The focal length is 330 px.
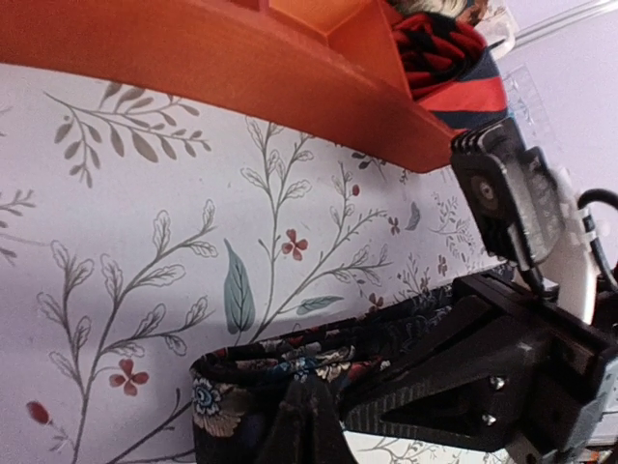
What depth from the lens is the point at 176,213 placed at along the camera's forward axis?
0.366 ft

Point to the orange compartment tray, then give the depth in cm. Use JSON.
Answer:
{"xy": [193, 59], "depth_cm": 10.0}

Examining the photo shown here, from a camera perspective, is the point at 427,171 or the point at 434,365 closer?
the point at 434,365

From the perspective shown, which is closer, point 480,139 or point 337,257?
point 480,139

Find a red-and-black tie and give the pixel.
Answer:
[445,59]

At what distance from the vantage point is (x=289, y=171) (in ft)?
0.500

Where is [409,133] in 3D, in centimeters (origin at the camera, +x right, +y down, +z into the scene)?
(5.8, -5.2, 17.2)

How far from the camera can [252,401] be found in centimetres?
8.2

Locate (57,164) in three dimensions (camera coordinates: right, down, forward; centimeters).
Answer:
(-8.1, -2.0, 8.5)

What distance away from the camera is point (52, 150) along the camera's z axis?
0.084m

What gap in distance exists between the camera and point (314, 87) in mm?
126

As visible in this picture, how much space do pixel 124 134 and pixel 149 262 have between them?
4.7cm

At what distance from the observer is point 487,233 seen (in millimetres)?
121

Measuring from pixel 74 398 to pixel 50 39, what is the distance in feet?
0.370

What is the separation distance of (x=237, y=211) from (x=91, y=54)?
82mm

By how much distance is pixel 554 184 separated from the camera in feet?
0.304

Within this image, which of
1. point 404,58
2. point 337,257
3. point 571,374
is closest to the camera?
point 571,374

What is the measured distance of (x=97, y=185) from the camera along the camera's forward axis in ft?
0.308

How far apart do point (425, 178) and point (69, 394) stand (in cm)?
25.8
